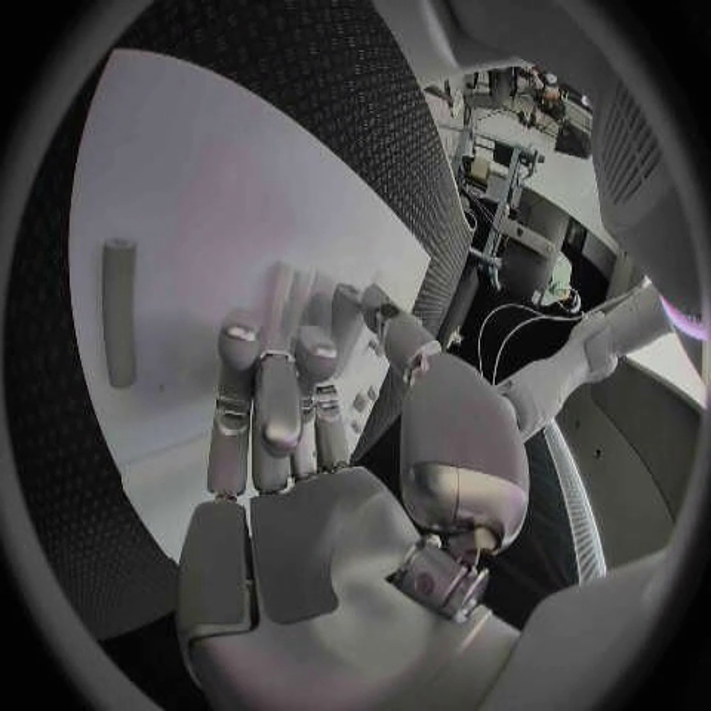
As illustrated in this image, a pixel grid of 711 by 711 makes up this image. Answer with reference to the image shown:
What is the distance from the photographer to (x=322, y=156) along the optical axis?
101 millimetres

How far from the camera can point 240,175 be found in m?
0.074

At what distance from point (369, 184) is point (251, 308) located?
123mm

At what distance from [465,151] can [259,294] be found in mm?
1462

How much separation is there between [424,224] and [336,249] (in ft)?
0.584

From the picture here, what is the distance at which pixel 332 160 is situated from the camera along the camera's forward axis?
0.352 feet

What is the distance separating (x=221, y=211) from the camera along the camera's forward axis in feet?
0.246

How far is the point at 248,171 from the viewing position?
7.5 centimetres

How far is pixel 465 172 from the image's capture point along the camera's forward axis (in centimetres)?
97.4

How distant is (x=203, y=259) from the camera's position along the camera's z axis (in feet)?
0.257

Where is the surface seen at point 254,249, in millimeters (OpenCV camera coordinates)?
(-54, -47, 98)

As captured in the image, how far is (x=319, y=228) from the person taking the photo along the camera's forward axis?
12.5 cm

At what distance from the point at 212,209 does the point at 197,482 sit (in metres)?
0.153

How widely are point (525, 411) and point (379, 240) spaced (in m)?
0.379

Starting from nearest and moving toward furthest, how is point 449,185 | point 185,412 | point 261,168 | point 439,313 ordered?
point 261,168 → point 185,412 → point 449,185 → point 439,313

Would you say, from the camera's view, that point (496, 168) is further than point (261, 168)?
Yes

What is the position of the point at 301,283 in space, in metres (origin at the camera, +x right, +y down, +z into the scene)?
(-0.035, -0.041, 0.134)

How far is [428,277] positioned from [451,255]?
0.431ft

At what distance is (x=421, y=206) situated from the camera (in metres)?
0.224

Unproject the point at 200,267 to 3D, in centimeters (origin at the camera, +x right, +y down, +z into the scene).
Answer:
(-7.5, -3.5, 7.9)

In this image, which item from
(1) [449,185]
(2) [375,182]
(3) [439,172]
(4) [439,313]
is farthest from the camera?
(4) [439,313]

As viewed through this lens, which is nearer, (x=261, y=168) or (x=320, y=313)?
(x=261, y=168)

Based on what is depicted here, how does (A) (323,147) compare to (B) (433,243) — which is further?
(B) (433,243)
